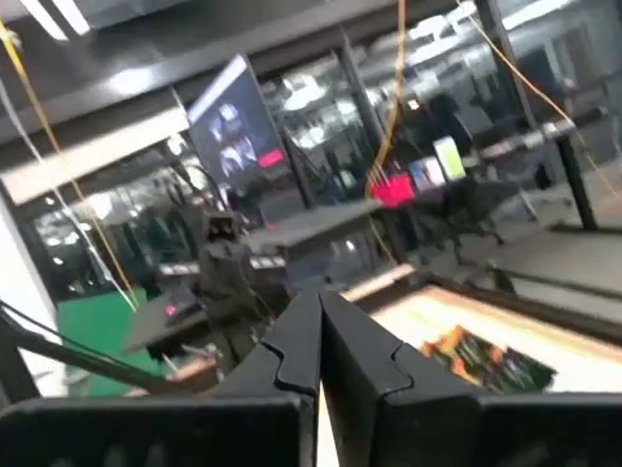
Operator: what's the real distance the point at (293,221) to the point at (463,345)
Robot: roughly 1207 millimeters
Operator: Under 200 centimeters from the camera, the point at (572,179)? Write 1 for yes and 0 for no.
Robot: 0
